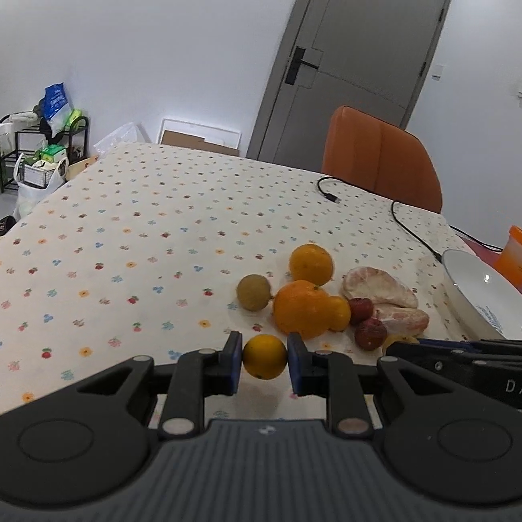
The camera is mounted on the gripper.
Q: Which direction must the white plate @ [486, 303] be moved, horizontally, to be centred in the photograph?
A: left
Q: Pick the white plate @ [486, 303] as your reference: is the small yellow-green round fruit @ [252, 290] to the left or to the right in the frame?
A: left
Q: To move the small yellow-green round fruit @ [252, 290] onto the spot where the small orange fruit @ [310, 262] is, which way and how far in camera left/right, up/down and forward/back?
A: right by 1.8 inches; up by 0.8 inches; forward by 1.4 inches
